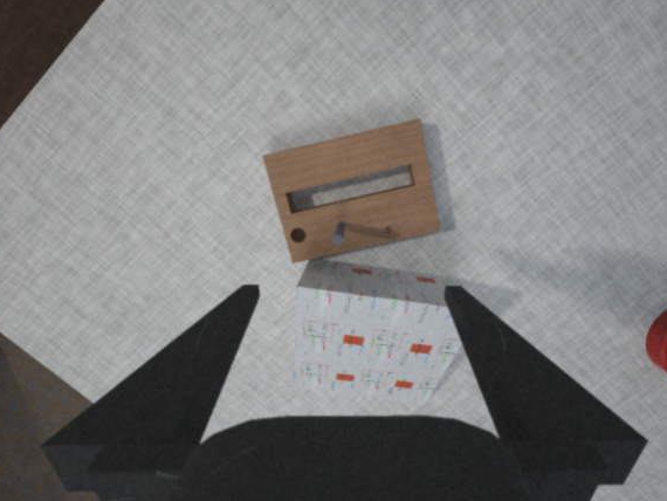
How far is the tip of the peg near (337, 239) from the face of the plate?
Roughly 0.06m

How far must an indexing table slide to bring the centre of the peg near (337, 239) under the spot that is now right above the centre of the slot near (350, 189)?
Roughly 0.04m

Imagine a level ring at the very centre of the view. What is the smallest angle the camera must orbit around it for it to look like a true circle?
Roughly 17°

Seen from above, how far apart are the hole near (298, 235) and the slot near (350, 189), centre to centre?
Roughly 0.07m

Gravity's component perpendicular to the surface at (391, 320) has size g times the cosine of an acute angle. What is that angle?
Roughly 26°

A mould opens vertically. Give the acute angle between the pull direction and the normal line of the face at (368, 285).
Roughly 90°

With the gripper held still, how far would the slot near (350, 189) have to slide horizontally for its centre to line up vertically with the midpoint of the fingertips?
Roughly 0.03m

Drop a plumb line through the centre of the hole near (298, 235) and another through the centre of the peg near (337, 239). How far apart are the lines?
Roughly 0.04m

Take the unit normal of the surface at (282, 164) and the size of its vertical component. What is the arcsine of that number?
Roughly 90°

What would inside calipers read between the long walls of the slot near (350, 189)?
Roughly 0.02m

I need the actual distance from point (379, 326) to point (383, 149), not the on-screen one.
Roughly 0.16m

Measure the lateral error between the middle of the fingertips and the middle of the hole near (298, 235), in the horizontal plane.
Roughly 0.06m

